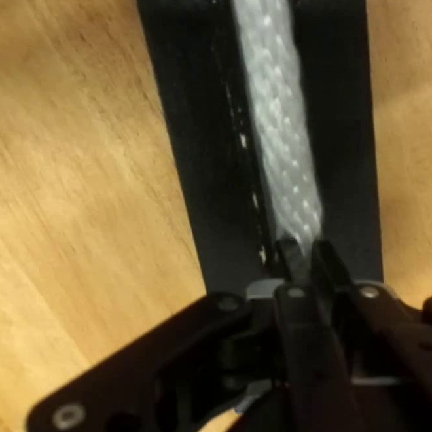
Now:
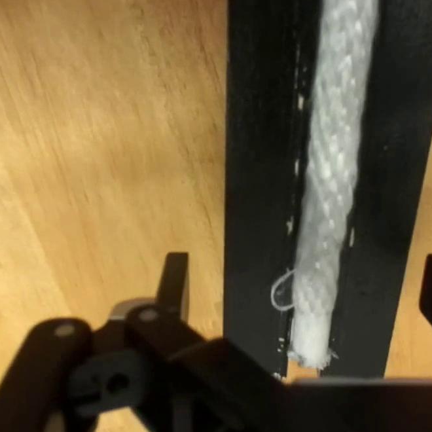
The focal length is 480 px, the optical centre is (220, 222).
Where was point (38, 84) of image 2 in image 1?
[8, 157]
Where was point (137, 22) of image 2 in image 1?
[82, 85]
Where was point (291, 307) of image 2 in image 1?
hidden
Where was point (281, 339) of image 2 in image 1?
hidden
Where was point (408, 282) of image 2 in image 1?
[399, 279]
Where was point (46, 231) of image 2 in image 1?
[45, 285]
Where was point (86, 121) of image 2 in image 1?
[57, 181]
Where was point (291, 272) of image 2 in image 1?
hidden
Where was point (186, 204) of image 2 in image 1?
[165, 240]
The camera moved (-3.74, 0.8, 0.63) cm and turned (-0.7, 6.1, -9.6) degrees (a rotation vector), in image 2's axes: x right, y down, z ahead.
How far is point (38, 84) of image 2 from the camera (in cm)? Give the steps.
Match in image 1: (8, 157)
Lens distortion: small
With the camera's turn undone = (8, 157) rotated by (0.7, -6.1, 9.6) degrees = (-41, 107)
Parallax in x = -41 − 38 = -79 px
Pixels from centre = -41 − 220 = -261 px
Depth = (focal length × move right − pixels from centre × move ahead) ÷ parallax = (480 × (-3.74) − (-261) × 0.63) ÷ (-79) = (-1795.2 − (-164.43)) ÷ (-79) = -1630.77 ÷ (-79) = 20.6 cm
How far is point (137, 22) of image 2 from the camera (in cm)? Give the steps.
Match in image 1: (82, 85)
Lens distortion: small
With the camera's turn undone = (82, 85) rotated by (0.7, -6.1, 9.6) degrees = (51, 47)
Parallax in x = 51 − 137 = -86 px
Pixels from centre = 51 − 220 = -169 px
Depth = (focal length × move right − pixels from centre × move ahead) ÷ parallax = (480 × (-3.74) − (-169) × 0.63) ÷ (-86) = (-1795.2 − (-106.47)) ÷ (-86) = -1688.73 ÷ (-86) = 19.6 cm
